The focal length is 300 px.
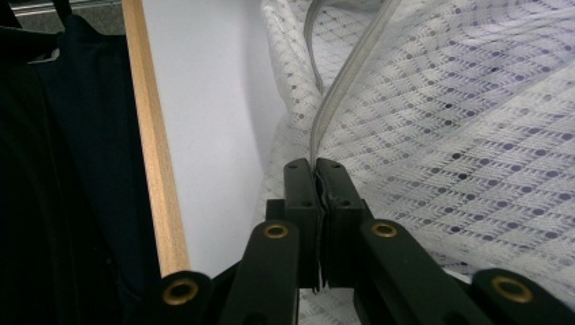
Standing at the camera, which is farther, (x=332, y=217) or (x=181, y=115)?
(x=181, y=115)

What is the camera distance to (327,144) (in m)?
0.143

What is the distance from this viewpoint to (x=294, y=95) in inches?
5.89

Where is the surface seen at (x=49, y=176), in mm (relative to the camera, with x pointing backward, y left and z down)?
(-180, 146, 9)

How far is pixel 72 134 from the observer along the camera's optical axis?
199mm

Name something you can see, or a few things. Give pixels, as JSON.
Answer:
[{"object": "mesh bag", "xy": [460, 136]}]

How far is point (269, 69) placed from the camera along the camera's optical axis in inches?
6.45

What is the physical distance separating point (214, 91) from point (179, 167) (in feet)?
0.148

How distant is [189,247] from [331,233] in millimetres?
74

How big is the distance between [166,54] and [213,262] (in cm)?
11.5

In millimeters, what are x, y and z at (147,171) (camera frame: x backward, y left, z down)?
(-143, 68, 4)

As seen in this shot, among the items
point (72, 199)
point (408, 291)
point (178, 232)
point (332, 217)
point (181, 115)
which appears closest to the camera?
point (408, 291)

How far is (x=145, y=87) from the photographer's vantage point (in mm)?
159

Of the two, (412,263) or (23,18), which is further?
(23,18)

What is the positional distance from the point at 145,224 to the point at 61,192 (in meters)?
0.054

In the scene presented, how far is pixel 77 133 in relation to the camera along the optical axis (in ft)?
0.653

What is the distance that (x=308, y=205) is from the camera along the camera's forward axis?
8.0 cm

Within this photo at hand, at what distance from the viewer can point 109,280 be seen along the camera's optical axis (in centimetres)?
17.6
